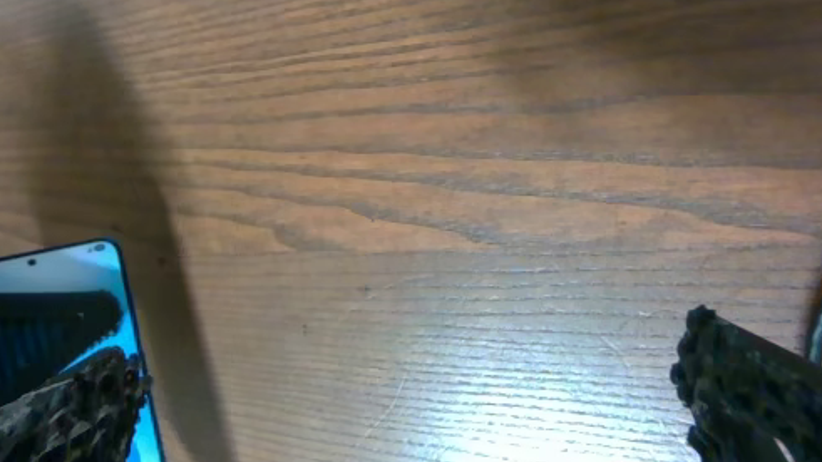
| the phone at x=81, y=266 observed depth | 9.9 in |
| required lateral move for the phone at x=81, y=266 | left |
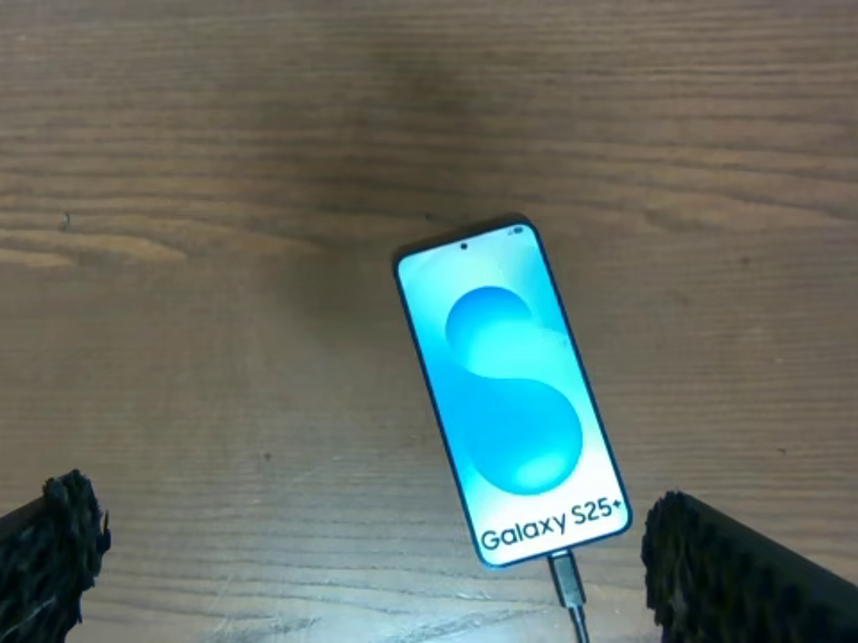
| the phone at x=504, y=375 observed depth | 11.1 in |
| required lateral move for the phone at x=504, y=375 | right |
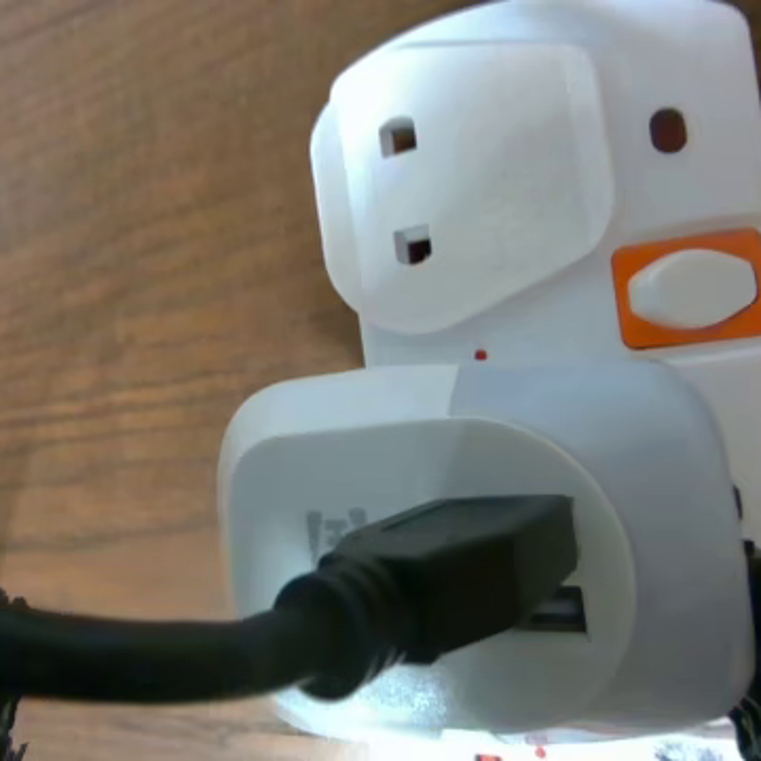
| the outlet at x=459, y=138 observed depth | 4.3 in |
| required lateral move for the outlet at x=459, y=138 | right |
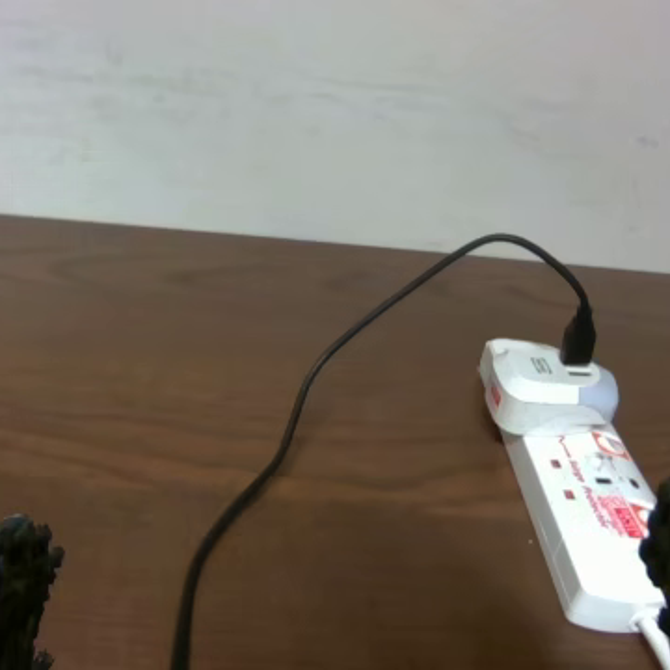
| the white adapter at x=551, y=401 observed depth | 13.1 in |
| required lateral move for the white adapter at x=551, y=401 | right |
